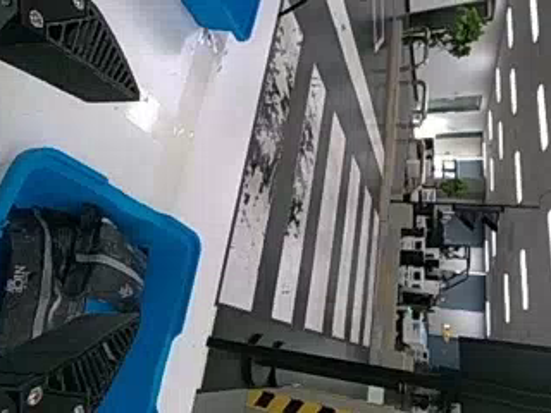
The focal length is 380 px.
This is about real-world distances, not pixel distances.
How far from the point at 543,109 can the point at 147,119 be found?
779.8cm

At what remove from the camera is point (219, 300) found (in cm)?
203.9

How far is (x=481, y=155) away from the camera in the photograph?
1114.7 cm

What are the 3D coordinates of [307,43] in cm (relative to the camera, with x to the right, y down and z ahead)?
(27.7, -142.3, 325.1)

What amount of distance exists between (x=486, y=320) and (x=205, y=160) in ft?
43.39

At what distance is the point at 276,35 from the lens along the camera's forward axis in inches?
104.63

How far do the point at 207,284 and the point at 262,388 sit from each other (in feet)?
7.21

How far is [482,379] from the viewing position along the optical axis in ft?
4.35

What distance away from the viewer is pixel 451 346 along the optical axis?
11669 mm

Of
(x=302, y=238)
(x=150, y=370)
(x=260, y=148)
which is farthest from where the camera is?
(x=302, y=238)

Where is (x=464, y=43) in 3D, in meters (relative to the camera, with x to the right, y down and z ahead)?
(4.238, -3.664, 8.323)

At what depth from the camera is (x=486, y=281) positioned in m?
11.71

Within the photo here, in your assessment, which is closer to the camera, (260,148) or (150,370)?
(150,370)

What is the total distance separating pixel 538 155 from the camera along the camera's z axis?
6.88 metres

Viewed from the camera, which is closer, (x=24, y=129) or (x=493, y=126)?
(x=24, y=129)

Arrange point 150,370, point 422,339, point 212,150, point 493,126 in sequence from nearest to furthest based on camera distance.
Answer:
point 150,370 → point 212,150 → point 422,339 → point 493,126

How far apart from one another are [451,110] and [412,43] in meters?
2.73

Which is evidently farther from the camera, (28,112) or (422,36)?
(422,36)

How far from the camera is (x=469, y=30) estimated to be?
26.602 feet

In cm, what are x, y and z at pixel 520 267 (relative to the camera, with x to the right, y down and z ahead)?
(526.1, 131.4, 795.6)

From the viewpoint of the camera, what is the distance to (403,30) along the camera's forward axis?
8950 millimetres

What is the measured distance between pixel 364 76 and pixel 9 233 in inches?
226.85

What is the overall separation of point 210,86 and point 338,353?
4260 millimetres
